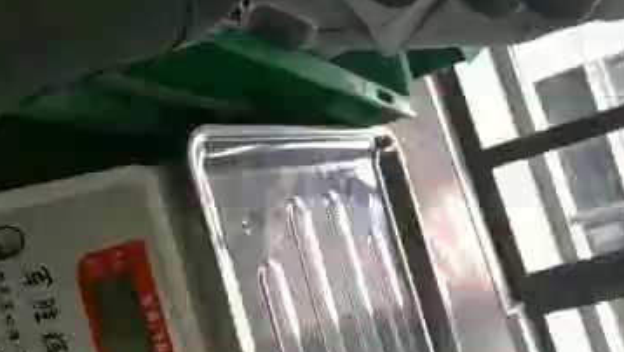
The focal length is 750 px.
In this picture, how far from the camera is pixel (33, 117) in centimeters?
35.4
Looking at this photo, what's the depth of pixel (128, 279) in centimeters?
30.6
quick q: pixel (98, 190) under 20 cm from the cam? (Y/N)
N
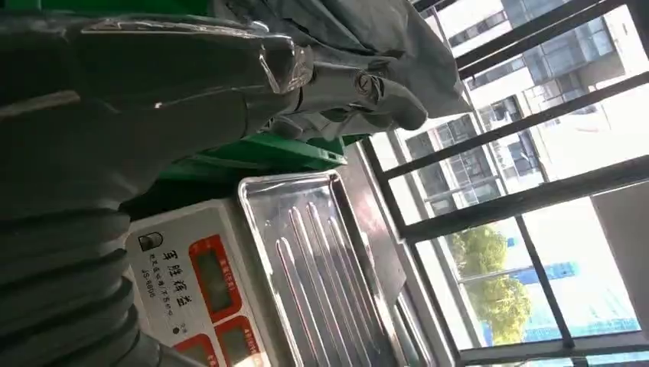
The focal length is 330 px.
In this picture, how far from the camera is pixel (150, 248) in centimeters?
25.8
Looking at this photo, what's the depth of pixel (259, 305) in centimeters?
28.6
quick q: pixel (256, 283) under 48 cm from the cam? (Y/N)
Y
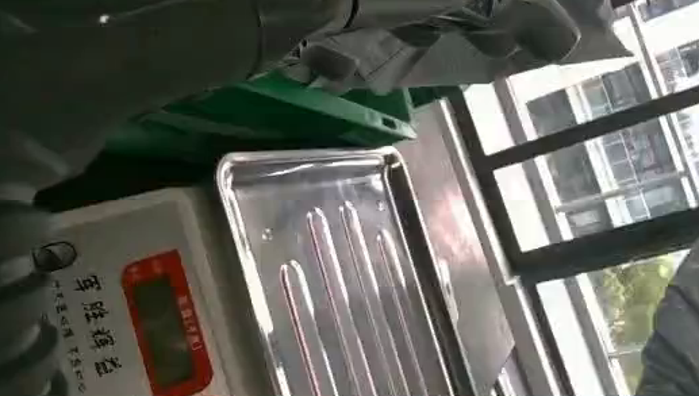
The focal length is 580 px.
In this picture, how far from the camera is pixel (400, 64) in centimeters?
29.2
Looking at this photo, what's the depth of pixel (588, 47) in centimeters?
26.1
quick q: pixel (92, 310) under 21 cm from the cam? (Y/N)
N
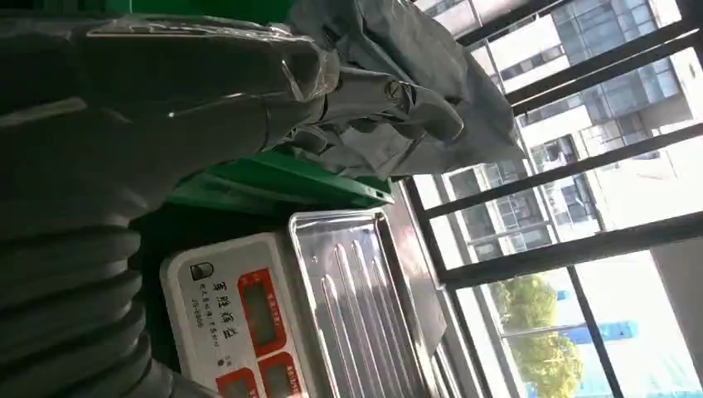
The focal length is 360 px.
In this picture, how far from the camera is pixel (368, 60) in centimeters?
26.3
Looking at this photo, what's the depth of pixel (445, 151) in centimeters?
31.4
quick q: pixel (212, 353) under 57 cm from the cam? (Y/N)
Y
